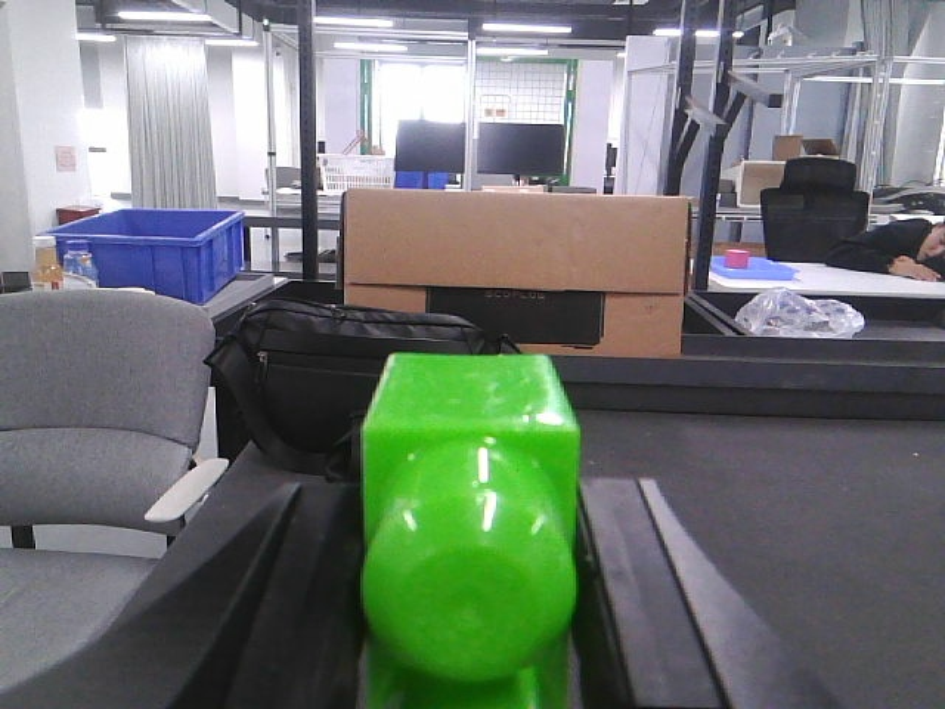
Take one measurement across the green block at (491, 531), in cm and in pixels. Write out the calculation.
True span ≈ 2.5 cm
Endpoints: (364, 530), (575, 533)
Span in pixels = √((575 - 364)² + (533 - 530)²) = 211 px
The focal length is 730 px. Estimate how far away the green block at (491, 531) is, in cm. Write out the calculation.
Depth = focal length · true span / span in pixels = 730 · 2.5 / 211 = 8.6 cm
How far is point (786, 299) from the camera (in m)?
1.736
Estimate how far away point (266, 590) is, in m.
0.081
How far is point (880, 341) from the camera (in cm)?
122.4
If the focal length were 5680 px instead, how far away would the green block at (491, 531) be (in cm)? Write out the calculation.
Depth = focal length · true span / span in pixels = 5680 · 2.5 / 211 = 67.3 cm
